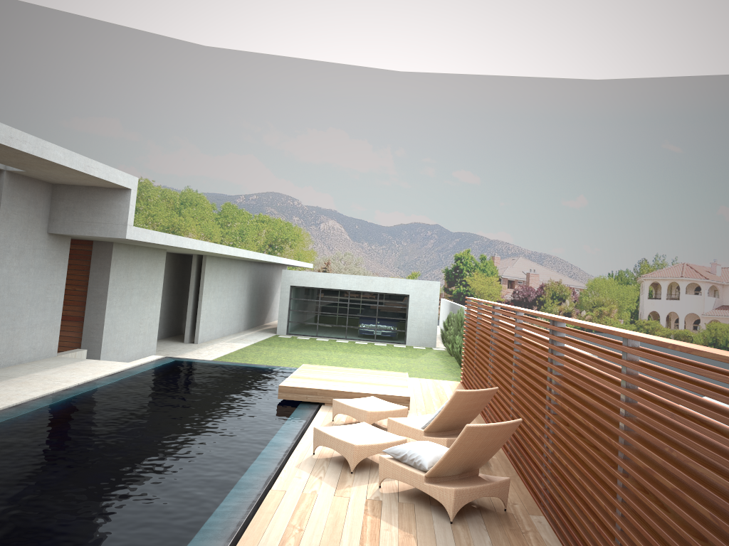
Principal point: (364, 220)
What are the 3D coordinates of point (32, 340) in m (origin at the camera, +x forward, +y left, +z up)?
(11.38, 6.01, -2.17)

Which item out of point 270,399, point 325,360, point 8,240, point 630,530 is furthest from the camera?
point 325,360

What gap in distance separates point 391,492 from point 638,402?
2.98 metres

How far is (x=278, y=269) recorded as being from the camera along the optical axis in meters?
34.0

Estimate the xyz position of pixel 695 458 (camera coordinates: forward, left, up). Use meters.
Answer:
(2.97, -1.56, -1.12)

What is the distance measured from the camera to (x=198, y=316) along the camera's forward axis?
21117mm

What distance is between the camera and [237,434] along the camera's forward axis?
7480 millimetres

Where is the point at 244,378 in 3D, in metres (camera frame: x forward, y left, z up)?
(11.40, 2.17, -2.87)

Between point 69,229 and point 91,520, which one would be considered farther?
point 69,229

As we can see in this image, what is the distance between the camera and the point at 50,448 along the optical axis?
6.40 metres

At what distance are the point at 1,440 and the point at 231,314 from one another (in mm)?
18690

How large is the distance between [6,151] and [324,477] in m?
6.00

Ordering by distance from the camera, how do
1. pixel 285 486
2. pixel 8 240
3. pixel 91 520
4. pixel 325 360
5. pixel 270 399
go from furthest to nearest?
pixel 325 360
pixel 8 240
pixel 270 399
pixel 285 486
pixel 91 520

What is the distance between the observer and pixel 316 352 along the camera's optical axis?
21.5 m

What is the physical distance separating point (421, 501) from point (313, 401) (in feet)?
13.4

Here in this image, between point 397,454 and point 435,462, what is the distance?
15.3 inches

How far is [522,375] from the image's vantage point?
268 inches

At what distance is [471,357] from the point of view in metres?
11.3

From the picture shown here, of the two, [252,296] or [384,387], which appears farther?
[252,296]

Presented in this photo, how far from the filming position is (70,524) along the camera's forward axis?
462cm

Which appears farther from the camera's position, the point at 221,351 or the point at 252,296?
the point at 252,296

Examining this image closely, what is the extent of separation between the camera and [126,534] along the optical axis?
14.8 feet

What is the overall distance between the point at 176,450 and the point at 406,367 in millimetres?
13079
